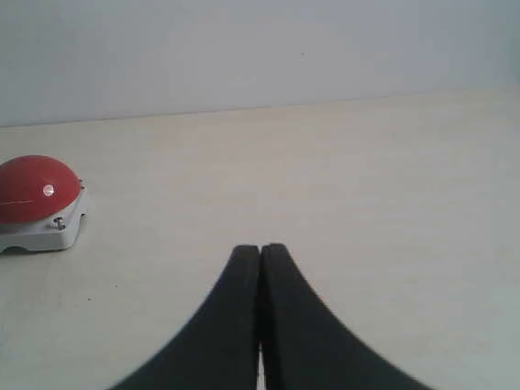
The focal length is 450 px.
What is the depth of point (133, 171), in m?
0.552
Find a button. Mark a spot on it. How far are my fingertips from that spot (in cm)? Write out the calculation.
Where the fingertips would meet: at (261, 279), depth ≈ 12.0 cm
Button: at (30, 190), depth ≈ 41.8 cm
Ahead = object depth − fingertip depth = 41.8 − 12.0 = 29.8 cm
Right of the fingertips ≈ -20.8 cm
Down from the fingertips ≈ 0.1 cm
Total distance = √(ahead² + right² + down²) = √(29.8² + (-20.8)² + 0.1²) = 36.3 cm
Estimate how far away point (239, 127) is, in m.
0.639
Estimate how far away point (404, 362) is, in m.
0.310
